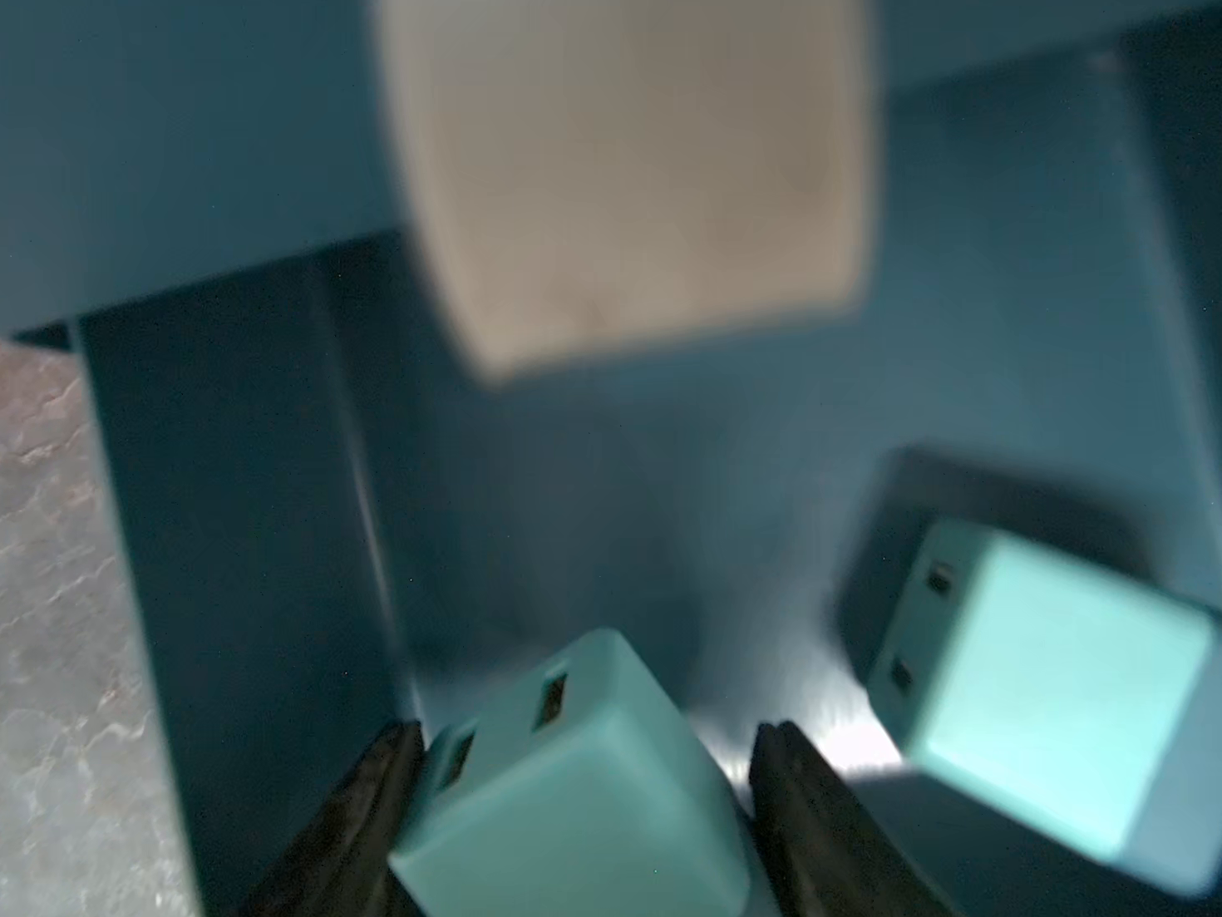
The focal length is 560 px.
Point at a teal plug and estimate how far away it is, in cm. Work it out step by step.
Location: (1061, 689)
Endpoints: (1042, 832), (1146, 585)
Span in the image = √((1146 − 1042)² + (832 − 585)²) = 268 px
True span ≈ 4.1 cm
Distance from the camera = focal length × true span ÷ span in the image = 560 × 4.1 ÷ 268 = 8.6 cm
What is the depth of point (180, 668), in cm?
8.4
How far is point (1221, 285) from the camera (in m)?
0.098
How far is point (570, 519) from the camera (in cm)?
13.4
